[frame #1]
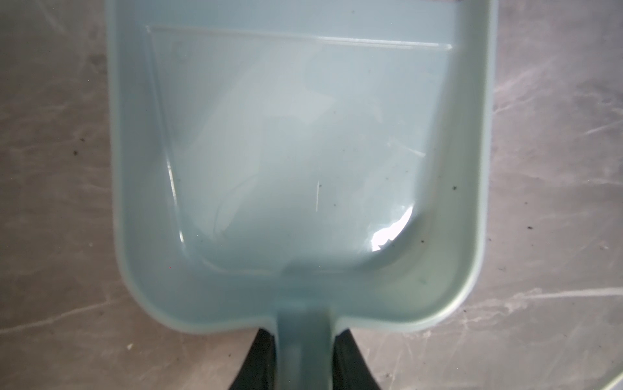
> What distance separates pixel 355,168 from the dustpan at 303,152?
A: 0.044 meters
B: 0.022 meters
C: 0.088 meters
B
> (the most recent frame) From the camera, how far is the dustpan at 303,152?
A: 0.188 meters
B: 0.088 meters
B
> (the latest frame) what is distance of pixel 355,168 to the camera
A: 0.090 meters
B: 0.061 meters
A
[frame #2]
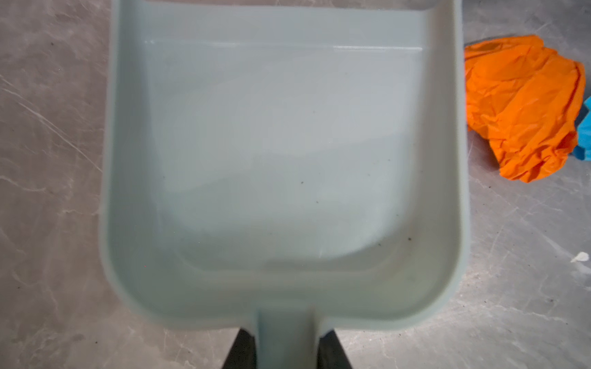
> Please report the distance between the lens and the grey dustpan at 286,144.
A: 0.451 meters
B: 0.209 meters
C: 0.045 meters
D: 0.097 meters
D
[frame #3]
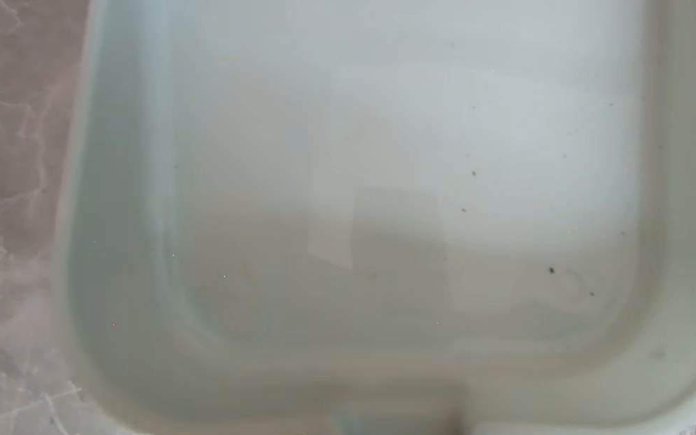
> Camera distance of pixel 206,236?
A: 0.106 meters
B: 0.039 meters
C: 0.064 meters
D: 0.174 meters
A
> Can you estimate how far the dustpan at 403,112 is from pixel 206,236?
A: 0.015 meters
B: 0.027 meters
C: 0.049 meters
C
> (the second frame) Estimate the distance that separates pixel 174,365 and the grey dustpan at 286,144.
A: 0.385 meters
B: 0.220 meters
B
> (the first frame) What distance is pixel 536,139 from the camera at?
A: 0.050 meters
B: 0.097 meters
B
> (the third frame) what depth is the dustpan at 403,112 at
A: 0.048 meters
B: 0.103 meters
B
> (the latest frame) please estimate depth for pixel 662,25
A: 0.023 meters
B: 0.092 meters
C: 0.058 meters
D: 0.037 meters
B
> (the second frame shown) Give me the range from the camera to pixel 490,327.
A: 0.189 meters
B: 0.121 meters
A
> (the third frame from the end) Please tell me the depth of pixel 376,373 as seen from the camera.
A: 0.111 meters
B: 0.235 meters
A
